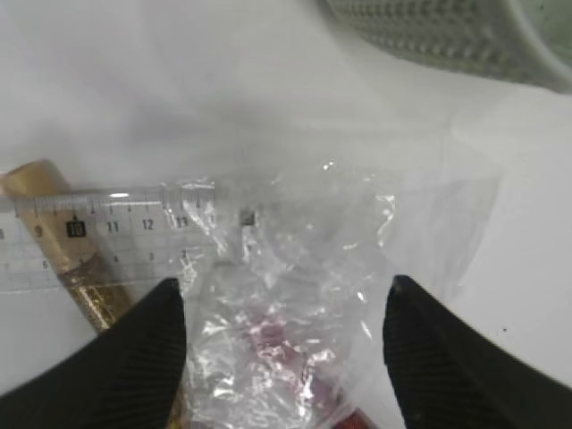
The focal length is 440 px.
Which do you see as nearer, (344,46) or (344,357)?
(344,46)

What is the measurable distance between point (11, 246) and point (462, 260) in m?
0.178

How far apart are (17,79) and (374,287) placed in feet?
0.493

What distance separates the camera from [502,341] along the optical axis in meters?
0.230

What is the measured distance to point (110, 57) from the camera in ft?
0.435

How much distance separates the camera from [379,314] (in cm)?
19.6

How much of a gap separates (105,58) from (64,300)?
81 millimetres

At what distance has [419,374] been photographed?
9.5 centimetres

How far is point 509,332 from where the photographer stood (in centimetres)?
22.9

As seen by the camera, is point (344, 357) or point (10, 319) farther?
point (344, 357)

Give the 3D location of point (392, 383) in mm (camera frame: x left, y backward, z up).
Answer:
(-27, -113, -48)

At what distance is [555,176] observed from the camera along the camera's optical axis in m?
0.207

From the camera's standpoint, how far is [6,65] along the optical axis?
125 mm

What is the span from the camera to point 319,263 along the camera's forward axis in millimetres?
178

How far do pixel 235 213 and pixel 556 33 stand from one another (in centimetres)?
14.9

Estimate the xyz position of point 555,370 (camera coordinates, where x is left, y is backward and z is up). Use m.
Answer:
(-0.153, -0.252, -0.099)

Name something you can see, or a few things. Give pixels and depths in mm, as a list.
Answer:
- ruler [98, 234]: 132 mm

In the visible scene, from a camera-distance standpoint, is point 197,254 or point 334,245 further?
point 334,245
